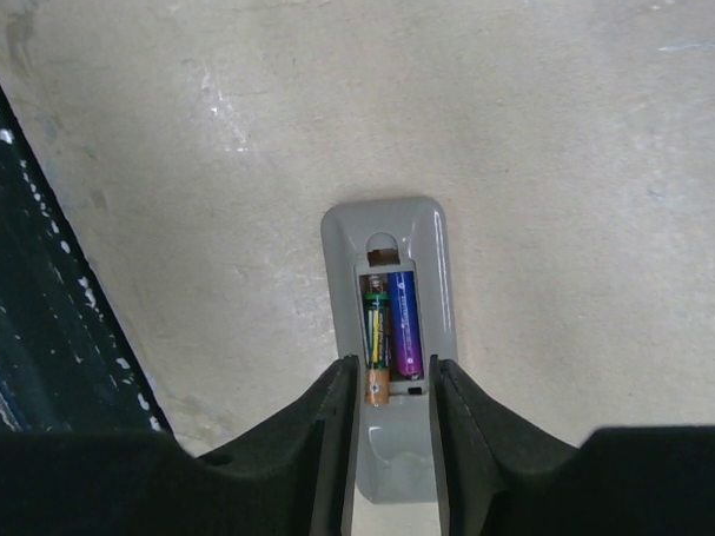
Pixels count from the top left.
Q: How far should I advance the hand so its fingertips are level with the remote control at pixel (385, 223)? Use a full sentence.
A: Depth-wise, along the approach, the remote control at pixel (385, 223) lies in front of the fingers by 0.061 metres.
